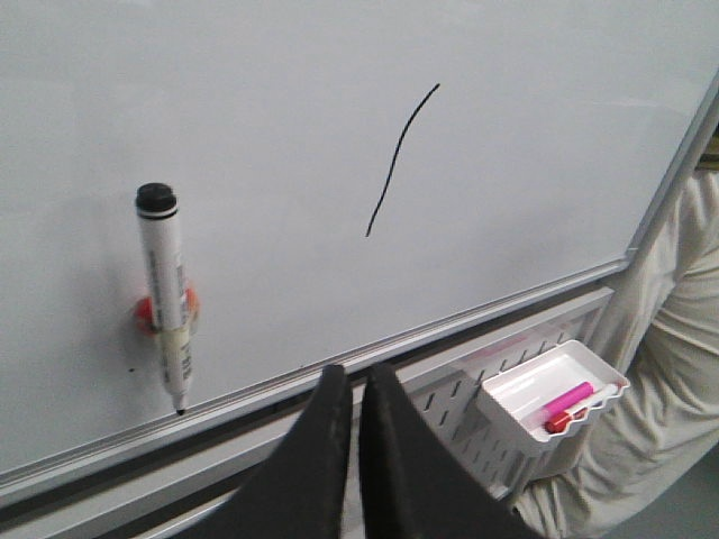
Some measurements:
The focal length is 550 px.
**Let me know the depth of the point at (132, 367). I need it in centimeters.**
27.8 cm

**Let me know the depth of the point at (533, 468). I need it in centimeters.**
87.1 cm

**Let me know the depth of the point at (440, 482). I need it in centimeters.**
7.3 cm

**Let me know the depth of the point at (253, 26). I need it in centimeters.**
22.7 cm

